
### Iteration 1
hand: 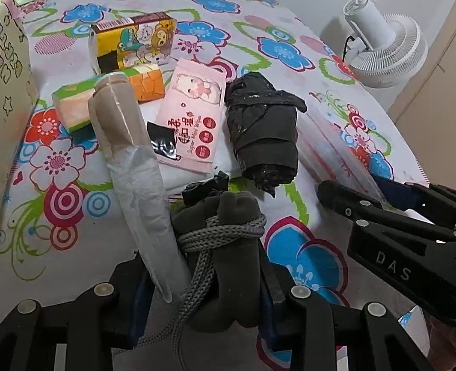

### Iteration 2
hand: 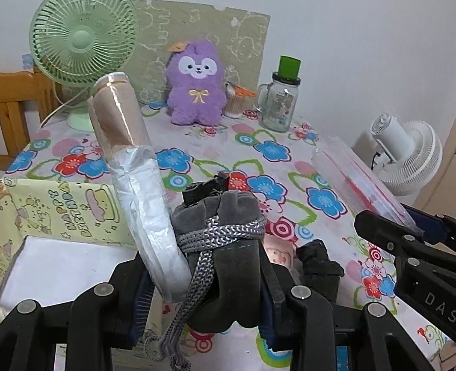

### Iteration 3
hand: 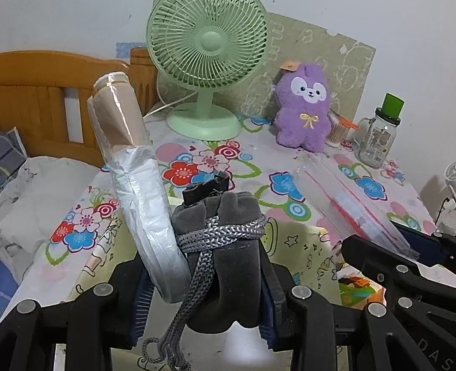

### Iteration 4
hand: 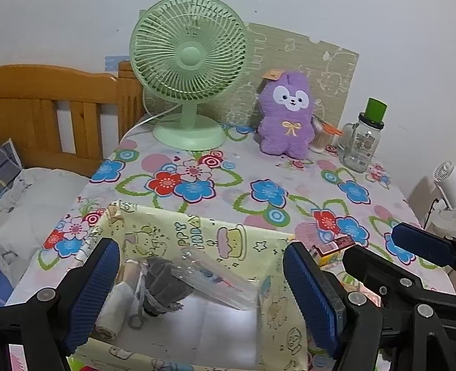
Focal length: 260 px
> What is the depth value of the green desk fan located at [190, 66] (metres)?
0.42 metres.
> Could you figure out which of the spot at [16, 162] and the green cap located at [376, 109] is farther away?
The spot at [16, 162].
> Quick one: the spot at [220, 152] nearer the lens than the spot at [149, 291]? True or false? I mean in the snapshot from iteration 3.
False.
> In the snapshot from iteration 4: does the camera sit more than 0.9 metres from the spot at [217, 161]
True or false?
False.
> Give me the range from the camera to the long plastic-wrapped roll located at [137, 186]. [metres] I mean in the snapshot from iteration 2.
0.09 metres.
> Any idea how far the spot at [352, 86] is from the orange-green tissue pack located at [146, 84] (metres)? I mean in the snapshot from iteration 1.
0.29 metres.
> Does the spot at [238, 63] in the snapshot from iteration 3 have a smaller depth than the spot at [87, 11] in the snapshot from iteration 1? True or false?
False.
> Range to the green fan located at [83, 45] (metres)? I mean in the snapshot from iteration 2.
0.36 metres.
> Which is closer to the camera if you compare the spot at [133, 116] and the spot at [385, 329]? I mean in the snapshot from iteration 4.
The spot at [385, 329].
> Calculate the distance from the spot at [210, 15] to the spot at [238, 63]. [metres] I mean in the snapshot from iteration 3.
0.10 metres.
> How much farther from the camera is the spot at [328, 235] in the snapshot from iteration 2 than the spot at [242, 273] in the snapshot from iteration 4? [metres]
0.09 metres.
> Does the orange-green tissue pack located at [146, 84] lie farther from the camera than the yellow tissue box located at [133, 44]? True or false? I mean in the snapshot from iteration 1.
False.
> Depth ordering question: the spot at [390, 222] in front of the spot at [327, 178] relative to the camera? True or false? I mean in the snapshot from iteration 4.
True.
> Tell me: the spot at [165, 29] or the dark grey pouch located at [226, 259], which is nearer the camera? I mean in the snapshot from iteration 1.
The dark grey pouch located at [226, 259].
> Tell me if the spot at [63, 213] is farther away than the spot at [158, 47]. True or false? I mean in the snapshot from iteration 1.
False.
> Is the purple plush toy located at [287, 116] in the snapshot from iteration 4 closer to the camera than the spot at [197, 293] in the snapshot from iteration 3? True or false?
False.
